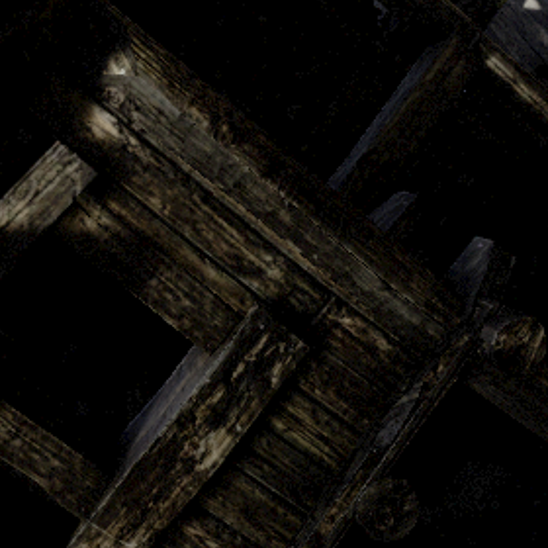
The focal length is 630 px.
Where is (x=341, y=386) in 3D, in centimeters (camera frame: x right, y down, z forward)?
(34, 55, 329)

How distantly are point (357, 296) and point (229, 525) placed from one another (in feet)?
4.16

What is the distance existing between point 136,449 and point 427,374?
146 centimetres

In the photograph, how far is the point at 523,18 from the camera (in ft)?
35.2

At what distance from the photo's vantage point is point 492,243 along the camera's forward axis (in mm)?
3527

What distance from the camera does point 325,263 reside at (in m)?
3.11

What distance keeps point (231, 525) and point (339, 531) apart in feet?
1.71

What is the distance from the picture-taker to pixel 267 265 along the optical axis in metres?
3.09

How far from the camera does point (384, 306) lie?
10.5ft

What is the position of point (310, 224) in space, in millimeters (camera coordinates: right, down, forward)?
(174, -254, 3017)

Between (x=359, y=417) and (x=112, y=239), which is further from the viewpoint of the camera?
(x=359, y=417)

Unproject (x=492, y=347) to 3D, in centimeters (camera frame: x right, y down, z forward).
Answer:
(105, 33, 312)

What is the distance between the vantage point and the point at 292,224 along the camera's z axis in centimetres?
302

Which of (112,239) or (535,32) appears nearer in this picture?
(112,239)

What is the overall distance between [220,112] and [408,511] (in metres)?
2.14

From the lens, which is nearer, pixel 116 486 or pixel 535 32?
pixel 116 486

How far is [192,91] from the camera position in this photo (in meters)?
2.83

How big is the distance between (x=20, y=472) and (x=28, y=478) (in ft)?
0.15

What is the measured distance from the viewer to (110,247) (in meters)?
2.88

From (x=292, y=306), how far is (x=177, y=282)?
0.59m

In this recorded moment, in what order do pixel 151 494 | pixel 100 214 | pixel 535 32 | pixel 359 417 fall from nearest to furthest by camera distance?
pixel 100 214 → pixel 151 494 → pixel 359 417 → pixel 535 32

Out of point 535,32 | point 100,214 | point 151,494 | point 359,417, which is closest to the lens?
point 100,214

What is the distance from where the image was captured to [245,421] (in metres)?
3.09
